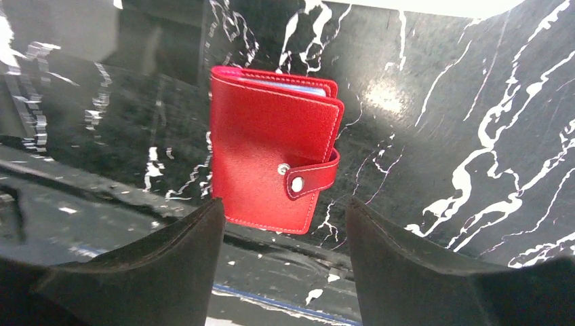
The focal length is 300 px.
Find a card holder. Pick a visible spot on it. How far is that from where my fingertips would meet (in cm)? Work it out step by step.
Where the fingertips would meet: pixel (284, 203), depth ≈ 14.9 cm
Card holder: pixel (276, 112), depth ≈ 16.8 cm
Forward = object depth - fingertip depth = 16.8 - 14.9 = 1.9 cm
Right of the fingertips ≈ -0.5 cm
Down from the fingertips ≈ -5.0 cm
Distance = √(forward² + right² + down²) = √(1.9² + (-0.5)² + (-5.0)²) = 5.4 cm
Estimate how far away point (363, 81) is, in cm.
17.5
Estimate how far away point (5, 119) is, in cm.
20.4
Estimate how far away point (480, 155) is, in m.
0.198
